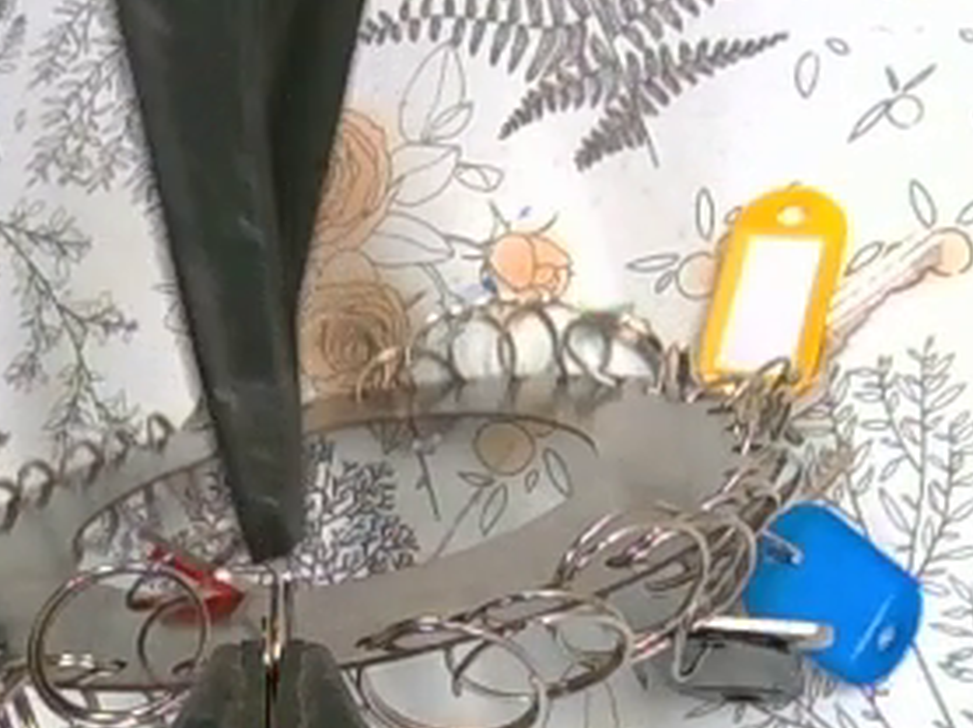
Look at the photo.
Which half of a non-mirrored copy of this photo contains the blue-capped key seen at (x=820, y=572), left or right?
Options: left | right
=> right
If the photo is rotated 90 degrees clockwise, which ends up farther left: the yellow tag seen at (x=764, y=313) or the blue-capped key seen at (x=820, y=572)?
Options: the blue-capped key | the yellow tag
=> the blue-capped key
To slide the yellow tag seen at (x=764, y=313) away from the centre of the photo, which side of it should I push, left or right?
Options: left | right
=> left
